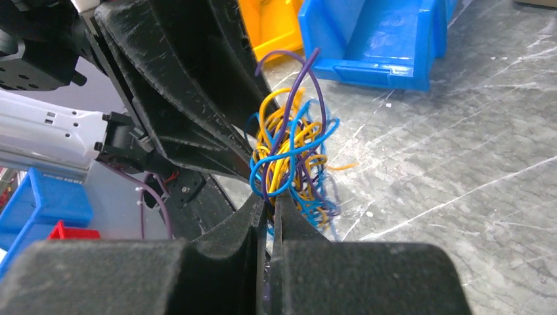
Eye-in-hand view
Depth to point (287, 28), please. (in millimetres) Approx. 511 millimetres
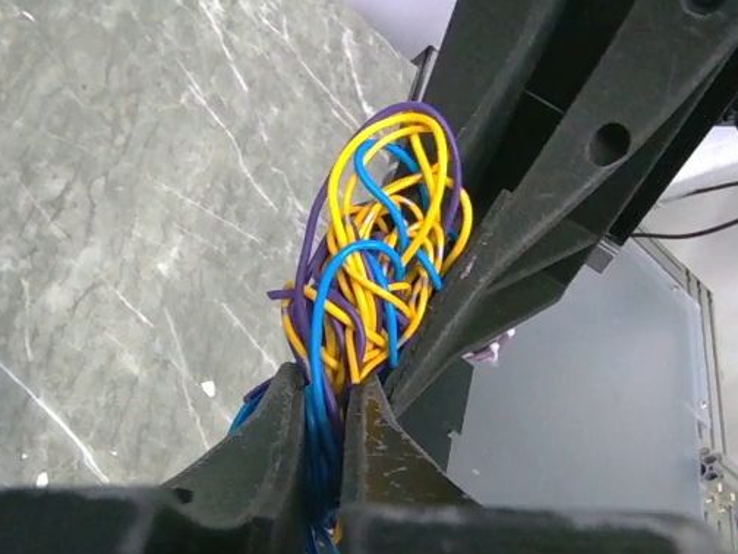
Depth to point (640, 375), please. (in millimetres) Approx. 727 millimetres
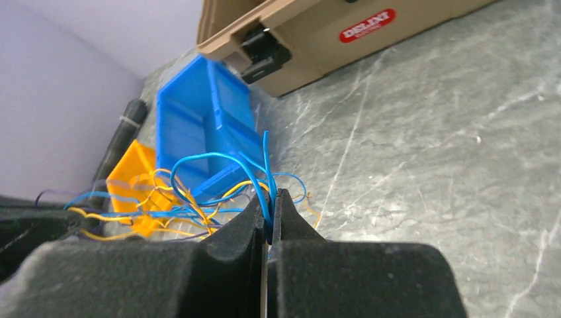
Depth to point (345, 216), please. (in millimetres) Approx. 382 millimetres
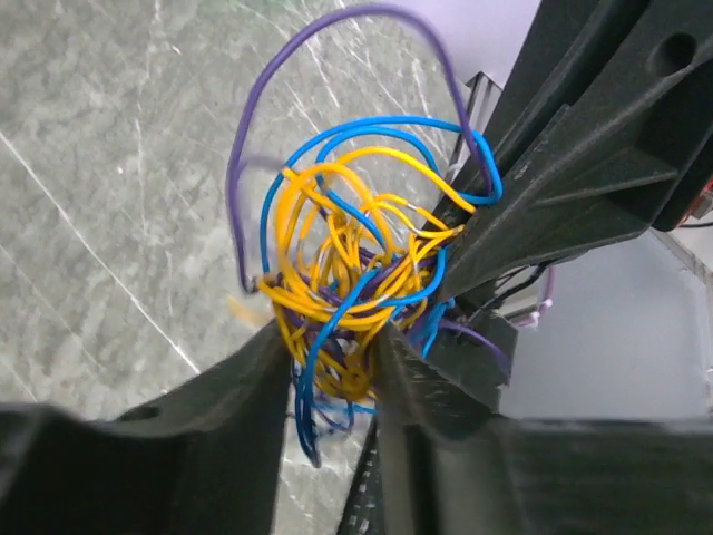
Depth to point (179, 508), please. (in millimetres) Approx. 55 millimetres
